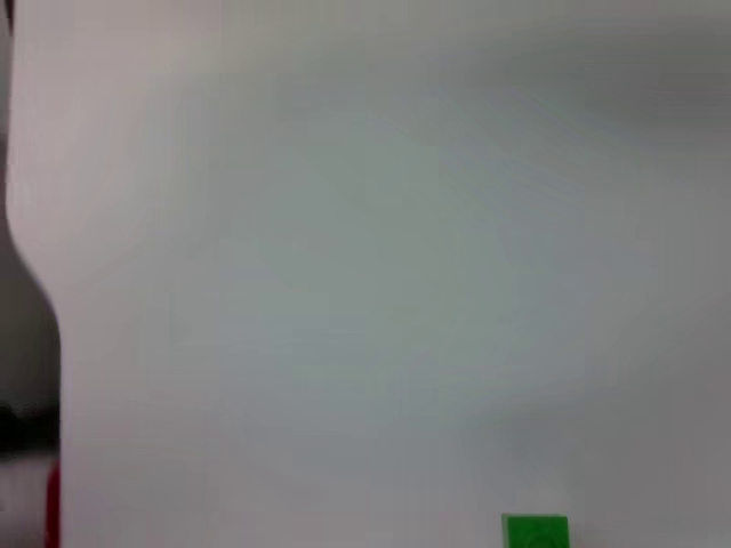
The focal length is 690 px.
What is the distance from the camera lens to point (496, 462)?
234 millimetres

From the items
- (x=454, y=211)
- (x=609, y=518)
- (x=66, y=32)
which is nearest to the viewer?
(x=609, y=518)

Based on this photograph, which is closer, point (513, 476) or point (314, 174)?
point (513, 476)

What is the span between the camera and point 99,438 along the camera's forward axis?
0.253 m

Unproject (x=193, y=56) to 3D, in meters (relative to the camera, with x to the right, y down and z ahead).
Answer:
(-0.078, -0.095, 0.303)

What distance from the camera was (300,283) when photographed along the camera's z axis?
0.264 m

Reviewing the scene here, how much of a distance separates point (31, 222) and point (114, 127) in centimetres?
5.2

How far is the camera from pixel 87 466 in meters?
0.250

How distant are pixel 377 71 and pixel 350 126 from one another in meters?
0.027

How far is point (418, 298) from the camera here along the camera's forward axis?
256 mm

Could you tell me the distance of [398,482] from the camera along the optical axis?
0.236 meters

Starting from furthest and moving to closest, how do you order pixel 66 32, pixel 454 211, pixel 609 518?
pixel 66 32, pixel 454 211, pixel 609 518

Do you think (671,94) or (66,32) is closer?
(671,94)

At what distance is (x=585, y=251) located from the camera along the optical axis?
0.251 meters

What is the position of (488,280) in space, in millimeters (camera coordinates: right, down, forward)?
(42, 2, 253)

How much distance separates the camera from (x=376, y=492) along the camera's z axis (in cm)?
23.6

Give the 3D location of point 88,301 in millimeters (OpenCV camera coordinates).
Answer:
(-111, 10, 272)

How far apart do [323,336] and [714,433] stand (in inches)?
5.33

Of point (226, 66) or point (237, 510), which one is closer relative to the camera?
point (237, 510)

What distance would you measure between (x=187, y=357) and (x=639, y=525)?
0.166 metres

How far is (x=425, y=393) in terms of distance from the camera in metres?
0.245

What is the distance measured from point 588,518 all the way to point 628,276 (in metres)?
0.084

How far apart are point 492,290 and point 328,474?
0.287 ft
